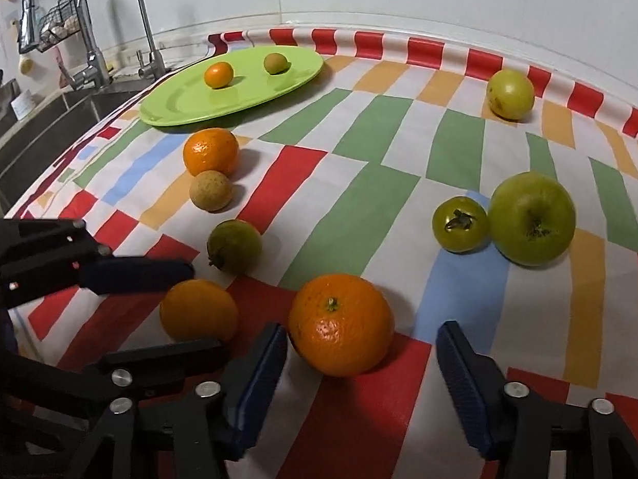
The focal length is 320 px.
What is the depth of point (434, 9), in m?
0.311
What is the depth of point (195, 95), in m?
0.310
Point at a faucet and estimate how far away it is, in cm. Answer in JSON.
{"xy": [155, 70], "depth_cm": 40.9}
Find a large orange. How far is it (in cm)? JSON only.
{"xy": [341, 321], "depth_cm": 11.0}
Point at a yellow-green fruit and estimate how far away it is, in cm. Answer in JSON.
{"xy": [209, 191], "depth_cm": 17.6}
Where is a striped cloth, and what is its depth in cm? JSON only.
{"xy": [364, 465], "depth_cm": 10.1}
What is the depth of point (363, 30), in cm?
34.9
